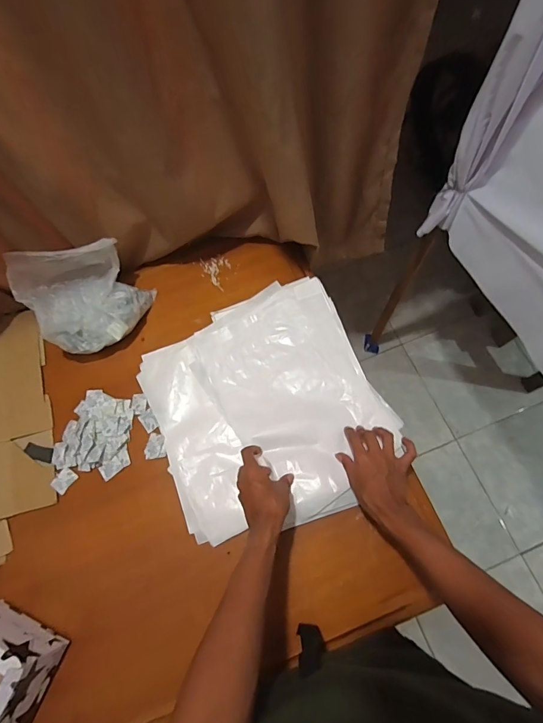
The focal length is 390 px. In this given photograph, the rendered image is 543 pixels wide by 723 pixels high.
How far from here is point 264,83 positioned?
44.7cm

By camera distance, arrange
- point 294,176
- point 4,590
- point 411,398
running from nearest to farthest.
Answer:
1. point 294,176
2. point 4,590
3. point 411,398

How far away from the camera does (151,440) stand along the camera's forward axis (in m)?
0.72

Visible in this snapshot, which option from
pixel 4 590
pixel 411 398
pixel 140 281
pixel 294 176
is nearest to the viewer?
pixel 294 176

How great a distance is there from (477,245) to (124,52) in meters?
0.67

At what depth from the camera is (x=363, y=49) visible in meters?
0.52

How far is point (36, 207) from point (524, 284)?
826 millimetres

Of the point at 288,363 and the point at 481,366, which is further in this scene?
the point at 481,366

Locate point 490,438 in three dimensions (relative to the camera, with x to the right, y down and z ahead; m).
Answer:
(0.796, 0.282, 1.432)

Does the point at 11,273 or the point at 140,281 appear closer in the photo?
the point at 11,273

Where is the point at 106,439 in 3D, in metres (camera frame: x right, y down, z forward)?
(-0.300, 0.142, 0.717)

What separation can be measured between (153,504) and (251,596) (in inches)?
12.23

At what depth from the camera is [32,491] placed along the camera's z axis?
0.71 meters

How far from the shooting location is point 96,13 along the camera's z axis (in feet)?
1.36

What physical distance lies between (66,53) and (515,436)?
1.60 meters

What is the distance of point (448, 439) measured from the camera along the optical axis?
143.3 centimetres

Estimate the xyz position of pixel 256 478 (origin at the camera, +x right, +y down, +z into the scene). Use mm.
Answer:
(-23, 177, 593)

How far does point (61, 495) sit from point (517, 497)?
1417mm

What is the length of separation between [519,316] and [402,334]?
34.32 inches

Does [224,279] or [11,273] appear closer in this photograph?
[11,273]

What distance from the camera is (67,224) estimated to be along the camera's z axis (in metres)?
0.67

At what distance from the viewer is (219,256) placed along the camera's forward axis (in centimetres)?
84.5

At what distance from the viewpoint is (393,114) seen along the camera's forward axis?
24.54 inches
